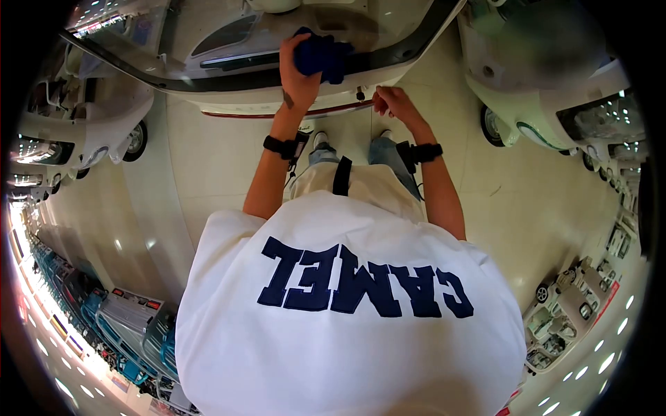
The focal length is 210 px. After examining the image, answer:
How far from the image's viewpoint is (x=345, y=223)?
293 mm

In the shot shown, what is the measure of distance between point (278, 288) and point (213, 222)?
0.673 feet

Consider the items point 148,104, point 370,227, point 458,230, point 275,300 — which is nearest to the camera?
point 275,300

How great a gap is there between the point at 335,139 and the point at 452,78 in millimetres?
968

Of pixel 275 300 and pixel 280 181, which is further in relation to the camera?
pixel 280 181

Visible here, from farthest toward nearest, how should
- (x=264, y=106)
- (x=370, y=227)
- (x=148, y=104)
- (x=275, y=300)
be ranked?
(x=148, y=104) > (x=264, y=106) > (x=370, y=227) > (x=275, y=300)

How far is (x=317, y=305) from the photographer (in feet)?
0.63

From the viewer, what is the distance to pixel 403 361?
144 millimetres

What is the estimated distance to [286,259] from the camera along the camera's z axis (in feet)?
0.84

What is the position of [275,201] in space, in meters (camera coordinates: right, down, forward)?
(-0.103, -0.018, 0.384)

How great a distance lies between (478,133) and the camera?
54.32 inches

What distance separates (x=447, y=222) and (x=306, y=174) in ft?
1.10

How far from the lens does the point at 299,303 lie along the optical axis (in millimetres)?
198

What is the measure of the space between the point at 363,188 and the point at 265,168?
0.19m

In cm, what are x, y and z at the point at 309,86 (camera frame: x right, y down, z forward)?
(-3.5, -20.3, 30.3)

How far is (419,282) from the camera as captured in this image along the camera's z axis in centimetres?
23.6

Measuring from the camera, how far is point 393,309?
0.633ft

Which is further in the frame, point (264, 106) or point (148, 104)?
point (148, 104)

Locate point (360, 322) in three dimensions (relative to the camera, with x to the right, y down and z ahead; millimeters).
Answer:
(27, 103, 176)

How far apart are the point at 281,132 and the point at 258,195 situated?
0.12 meters

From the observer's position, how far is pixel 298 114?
336 mm

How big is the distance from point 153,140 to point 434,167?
2.11m
